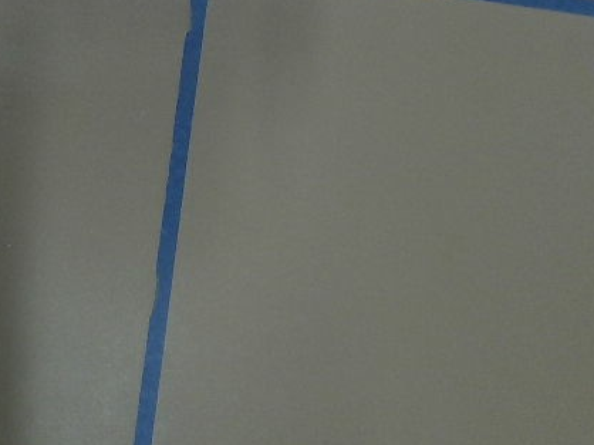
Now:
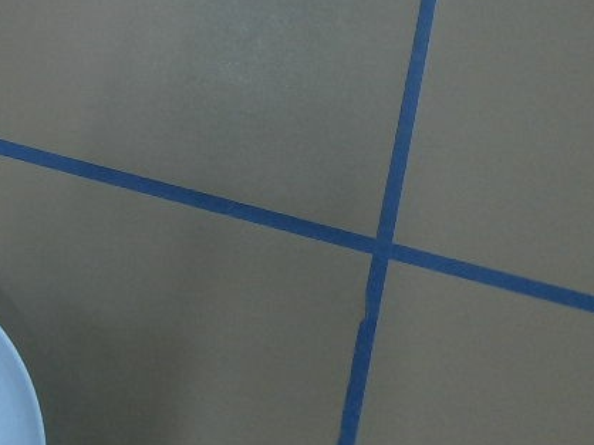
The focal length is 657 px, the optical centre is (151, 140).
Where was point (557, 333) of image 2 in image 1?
[387, 14]
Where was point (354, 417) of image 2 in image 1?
[188, 128]
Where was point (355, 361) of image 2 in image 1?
[185, 74]
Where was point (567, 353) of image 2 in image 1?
[397, 32]
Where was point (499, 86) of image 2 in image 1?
out of view
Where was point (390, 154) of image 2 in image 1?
out of view
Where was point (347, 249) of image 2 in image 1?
out of view
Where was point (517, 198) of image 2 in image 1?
out of view
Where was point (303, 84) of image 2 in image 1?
out of view
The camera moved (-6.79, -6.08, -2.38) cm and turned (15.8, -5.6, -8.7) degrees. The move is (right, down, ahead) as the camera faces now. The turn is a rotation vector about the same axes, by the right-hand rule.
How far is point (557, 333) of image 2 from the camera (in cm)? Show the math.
In image 1: (387, 14)
Lens distortion: small
Corrected for the turn = (387, 14) rotated by (-15.8, 5.6, 8.7) degrees = (464, 238)
Parallax in y = 238 - 333 = -95 px
Pixels from centre = 238 - 140 = 98 px
Depth = (focal length * move down - pixels from centre * move ahead) / parallax = (657 * (-6.08) - 98 * (-2.38)) / (-95) = (-3994.56 - (-233.24)) / (-95) = -3761.32 / (-95) = 39.6 cm
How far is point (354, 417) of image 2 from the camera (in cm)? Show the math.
In image 1: (188, 128)
Lens distortion: small
Corrected for the turn = (188, 128) rotated by (-15.8, 5.6, 8.7) degrees = (243, 325)
Parallax in x = 243 - 354 = -111 px
Pixels from centre = 243 - 151 = 92 px
Depth = (focal length * move right - pixels from centre * move ahead) / parallax = (657 * (-6.79) - 92 * (-2.38)) / (-111) = (-4461.03 - (-218.96)) / (-111) = -4242.07 / (-111) = 38.2 cm
